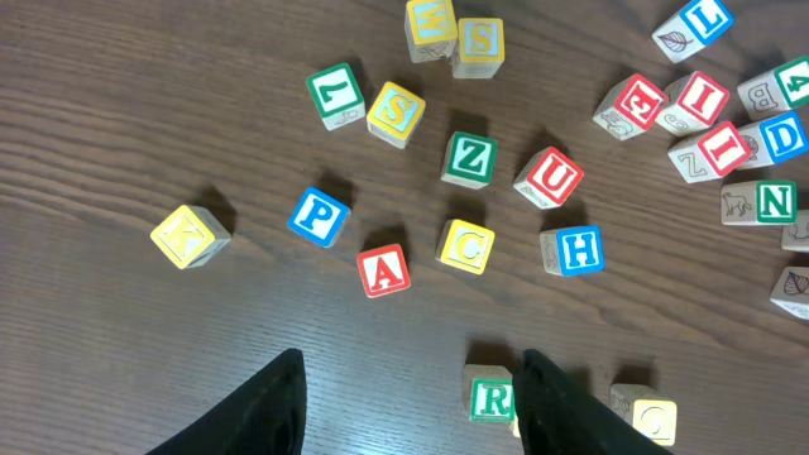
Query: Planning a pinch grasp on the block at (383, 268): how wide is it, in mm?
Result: 31 millimetres
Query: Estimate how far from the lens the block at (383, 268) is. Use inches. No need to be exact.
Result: 10 inches
